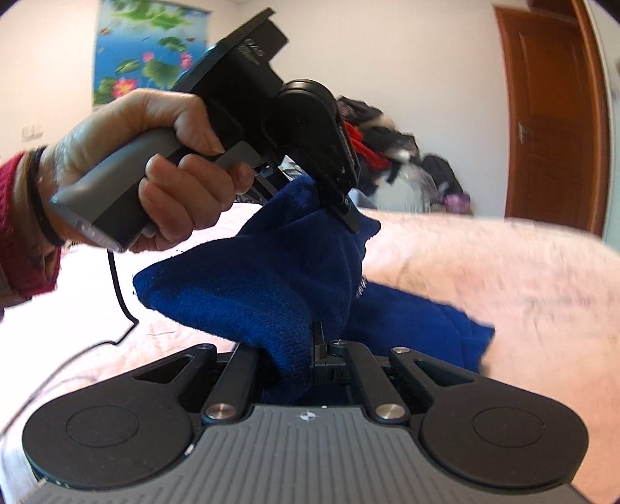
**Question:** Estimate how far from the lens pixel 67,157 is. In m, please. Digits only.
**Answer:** 0.129

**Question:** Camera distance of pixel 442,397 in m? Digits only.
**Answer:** 0.058

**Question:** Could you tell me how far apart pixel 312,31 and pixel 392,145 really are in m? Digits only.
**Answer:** 1.537

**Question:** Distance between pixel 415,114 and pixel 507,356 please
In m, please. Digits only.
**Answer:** 2.304

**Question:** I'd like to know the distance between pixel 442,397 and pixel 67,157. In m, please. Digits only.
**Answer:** 0.221

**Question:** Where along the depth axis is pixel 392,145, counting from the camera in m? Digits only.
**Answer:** 1.831

